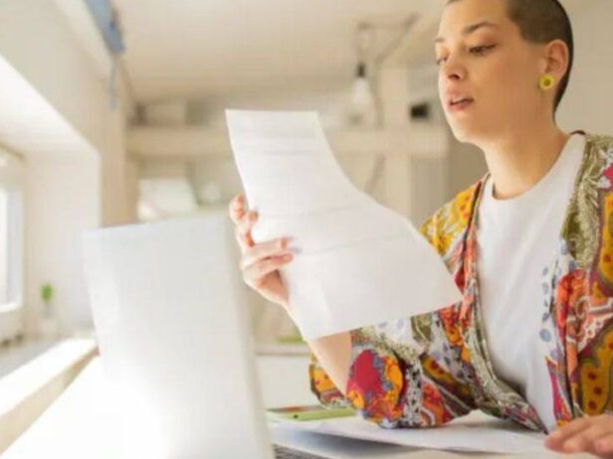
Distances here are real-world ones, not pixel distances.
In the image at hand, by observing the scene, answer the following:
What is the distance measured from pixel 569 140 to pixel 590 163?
0.28 feet

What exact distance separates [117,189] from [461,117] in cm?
338

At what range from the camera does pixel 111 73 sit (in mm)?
3756

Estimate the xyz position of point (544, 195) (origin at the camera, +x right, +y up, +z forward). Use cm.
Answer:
(31, 4, 128)

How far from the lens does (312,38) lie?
14.4 ft

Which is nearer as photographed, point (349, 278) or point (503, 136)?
point (349, 278)

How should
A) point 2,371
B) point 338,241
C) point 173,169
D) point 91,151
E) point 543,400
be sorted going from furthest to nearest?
point 173,169, point 91,151, point 2,371, point 543,400, point 338,241

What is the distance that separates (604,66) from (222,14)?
1.64 metres

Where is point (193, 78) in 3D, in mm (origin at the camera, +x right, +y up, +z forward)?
(-547, 732, 4863)

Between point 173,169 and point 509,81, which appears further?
point 173,169

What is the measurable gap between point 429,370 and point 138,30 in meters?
2.77

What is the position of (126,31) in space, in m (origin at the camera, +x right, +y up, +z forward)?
(-0.68, 0.75, 3.81)

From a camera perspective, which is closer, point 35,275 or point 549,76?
point 549,76

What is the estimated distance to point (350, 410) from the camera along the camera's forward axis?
54.8 inches

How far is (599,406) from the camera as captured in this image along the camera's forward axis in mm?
1130

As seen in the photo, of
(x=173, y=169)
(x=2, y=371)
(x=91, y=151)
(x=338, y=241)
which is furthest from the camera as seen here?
(x=173, y=169)

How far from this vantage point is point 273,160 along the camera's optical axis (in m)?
0.95

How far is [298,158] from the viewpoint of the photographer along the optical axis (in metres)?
0.95

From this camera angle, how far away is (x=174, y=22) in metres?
3.73

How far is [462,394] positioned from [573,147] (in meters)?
0.36

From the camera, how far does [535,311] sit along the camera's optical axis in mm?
1233

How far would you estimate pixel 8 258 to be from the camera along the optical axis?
3.62 m

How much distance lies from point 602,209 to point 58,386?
5.33ft
